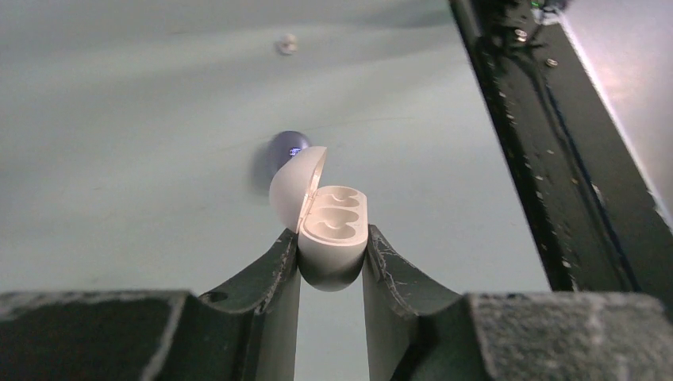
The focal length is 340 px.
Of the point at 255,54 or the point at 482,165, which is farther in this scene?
the point at 255,54

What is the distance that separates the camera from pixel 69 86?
440 millimetres

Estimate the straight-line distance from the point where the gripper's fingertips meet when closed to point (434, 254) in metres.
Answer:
0.229

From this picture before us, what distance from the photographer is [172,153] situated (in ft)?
1.311

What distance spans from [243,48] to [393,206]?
29.6 cm

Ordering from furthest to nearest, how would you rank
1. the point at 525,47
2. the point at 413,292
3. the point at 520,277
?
the point at 525,47 > the point at 520,277 > the point at 413,292

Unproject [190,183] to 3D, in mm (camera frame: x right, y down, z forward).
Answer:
(-168, -8, 384)

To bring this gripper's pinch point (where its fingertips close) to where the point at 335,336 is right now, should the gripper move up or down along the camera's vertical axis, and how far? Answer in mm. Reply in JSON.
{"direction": "down", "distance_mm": 118}

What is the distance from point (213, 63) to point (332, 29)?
16.8cm

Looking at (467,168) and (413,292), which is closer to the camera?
(413,292)

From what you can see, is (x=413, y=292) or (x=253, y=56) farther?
(x=253, y=56)

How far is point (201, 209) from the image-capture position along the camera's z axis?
0.373 meters

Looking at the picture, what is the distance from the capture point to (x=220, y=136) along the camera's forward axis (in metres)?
0.408

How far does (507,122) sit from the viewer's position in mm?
410

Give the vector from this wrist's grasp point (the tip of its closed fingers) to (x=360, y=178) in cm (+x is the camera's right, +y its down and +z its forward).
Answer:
(2.6, -3.2, 23.5)

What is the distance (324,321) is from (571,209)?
28.7cm

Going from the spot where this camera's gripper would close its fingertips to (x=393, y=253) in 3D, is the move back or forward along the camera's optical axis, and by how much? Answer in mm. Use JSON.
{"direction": "back", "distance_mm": 41}

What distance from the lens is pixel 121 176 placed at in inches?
15.32

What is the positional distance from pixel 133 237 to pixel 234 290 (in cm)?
34.5

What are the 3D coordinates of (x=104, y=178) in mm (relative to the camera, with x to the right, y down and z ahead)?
(-269, -14, 388)

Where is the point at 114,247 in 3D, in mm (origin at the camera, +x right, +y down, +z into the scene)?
(-237, 60, 358)

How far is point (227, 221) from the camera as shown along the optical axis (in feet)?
1.205

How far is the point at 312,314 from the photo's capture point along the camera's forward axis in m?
0.330

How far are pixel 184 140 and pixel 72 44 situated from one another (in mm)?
242

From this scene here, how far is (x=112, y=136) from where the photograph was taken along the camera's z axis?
1.346 ft

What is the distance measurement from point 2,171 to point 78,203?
10.8 centimetres

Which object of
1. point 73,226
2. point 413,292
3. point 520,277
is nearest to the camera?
point 413,292
